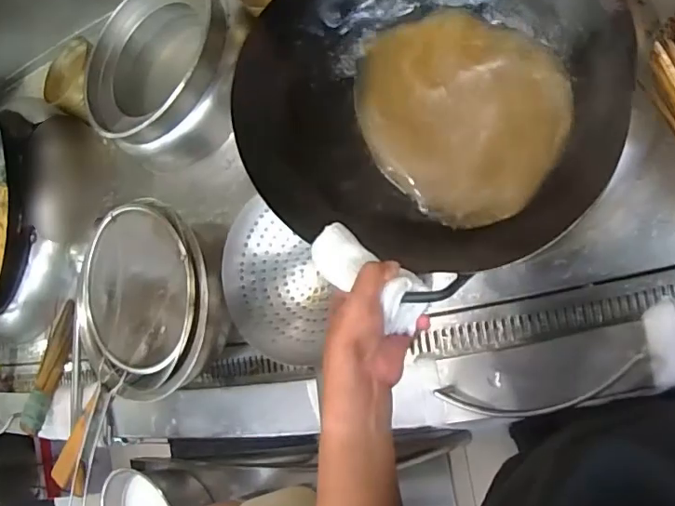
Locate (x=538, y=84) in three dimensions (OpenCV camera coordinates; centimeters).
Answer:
(23.2, -20.0, 63.0)

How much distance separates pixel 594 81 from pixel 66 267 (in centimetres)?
105.0

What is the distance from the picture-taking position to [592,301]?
71.1 cm

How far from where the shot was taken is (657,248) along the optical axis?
675 mm

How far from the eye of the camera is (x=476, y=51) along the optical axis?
68.0 centimetres

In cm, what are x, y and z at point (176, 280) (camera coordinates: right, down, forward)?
(-24.3, 4.4, 83.3)

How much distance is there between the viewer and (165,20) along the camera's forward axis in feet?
3.449

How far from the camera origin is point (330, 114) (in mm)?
676

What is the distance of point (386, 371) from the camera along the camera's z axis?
473 mm

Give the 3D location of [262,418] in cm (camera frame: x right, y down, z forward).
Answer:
(-12.5, 24.6, 85.2)

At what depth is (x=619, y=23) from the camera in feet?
1.892

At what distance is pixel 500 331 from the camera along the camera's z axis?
753 mm

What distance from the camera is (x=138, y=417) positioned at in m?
0.917
